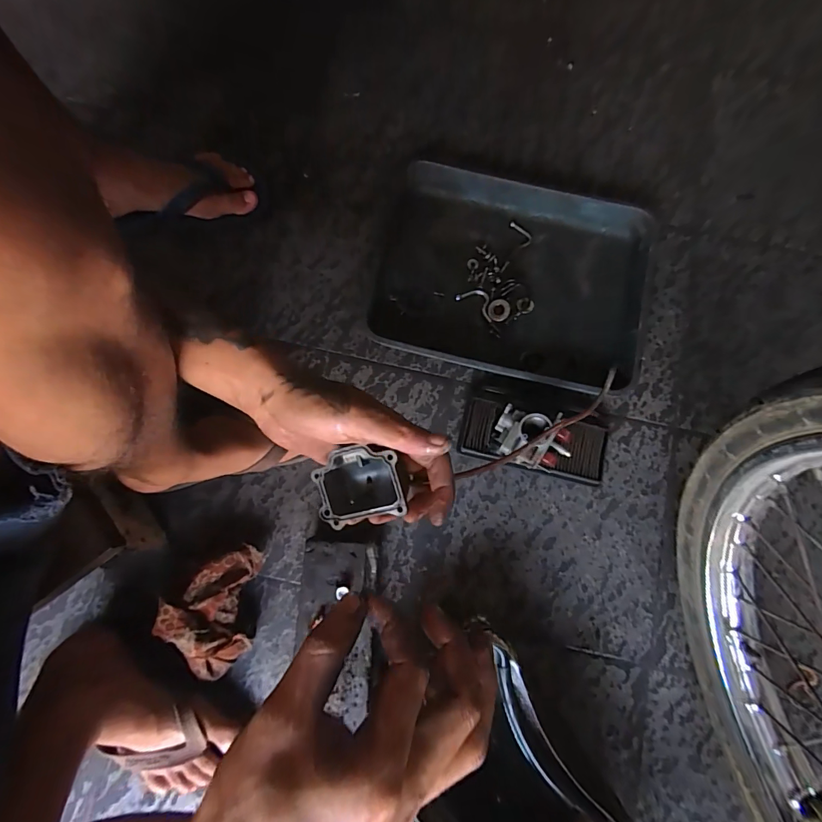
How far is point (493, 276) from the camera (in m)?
0.535
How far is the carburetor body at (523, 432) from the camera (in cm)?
49.0
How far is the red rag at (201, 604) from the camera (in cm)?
48.0
